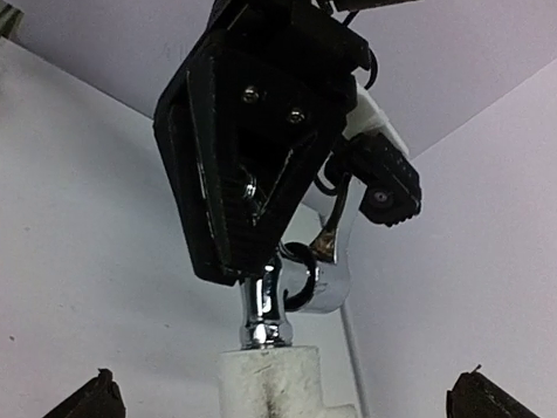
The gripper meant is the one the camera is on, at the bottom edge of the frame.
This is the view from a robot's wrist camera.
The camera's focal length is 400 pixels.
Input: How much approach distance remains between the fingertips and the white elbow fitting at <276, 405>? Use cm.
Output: 1.6
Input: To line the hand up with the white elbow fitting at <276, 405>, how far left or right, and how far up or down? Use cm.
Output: left by 0.5 / down by 2.5
